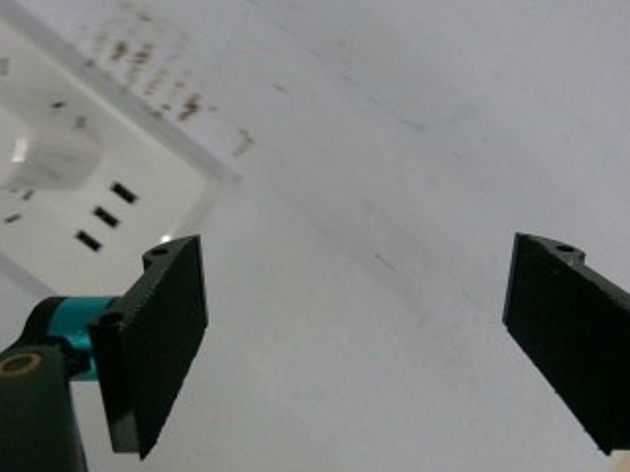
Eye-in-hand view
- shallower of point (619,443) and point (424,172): point (619,443)
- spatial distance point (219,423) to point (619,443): 20.6 centimeters
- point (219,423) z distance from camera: 23.6 centimeters
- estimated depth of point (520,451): 24.2 centimeters
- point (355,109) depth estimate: 22.3 centimeters
